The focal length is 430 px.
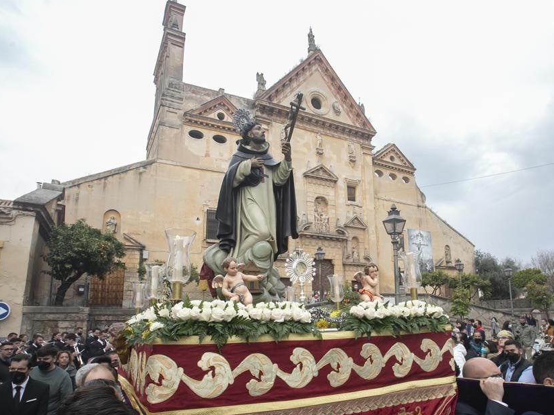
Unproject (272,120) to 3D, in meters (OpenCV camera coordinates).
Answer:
(-0.23, -6.11, 30.09)

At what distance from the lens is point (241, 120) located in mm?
6434

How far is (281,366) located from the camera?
3.17 metres

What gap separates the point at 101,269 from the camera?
19911 mm

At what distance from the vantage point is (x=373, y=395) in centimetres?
341

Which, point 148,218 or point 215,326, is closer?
point 215,326

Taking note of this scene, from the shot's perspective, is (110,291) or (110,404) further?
(110,291)

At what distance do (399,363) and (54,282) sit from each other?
2130 centimetres

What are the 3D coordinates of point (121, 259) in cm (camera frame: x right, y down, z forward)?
(-829, 279, 2368)

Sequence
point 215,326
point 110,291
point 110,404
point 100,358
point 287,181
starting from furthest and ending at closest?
point 110,291 > point 287,181 > point 100,358 > point 215,326 > point 110,404

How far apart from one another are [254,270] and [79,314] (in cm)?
1515

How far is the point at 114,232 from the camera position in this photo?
24.3 m

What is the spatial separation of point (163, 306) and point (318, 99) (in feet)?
101

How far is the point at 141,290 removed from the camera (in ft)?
23.7

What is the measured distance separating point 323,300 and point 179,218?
993 centimetres

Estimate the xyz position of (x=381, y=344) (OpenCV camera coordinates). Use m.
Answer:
(0.91, 1.19, 3.63)

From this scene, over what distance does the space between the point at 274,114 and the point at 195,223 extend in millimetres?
9616

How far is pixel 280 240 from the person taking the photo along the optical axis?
6313 mm

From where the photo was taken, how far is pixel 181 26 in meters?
30.9

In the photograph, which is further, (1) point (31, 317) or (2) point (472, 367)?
(1) point (31, 317)

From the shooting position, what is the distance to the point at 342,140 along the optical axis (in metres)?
32.4

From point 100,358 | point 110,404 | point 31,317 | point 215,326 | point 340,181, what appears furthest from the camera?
point 340,181

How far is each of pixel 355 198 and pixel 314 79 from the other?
380 inches
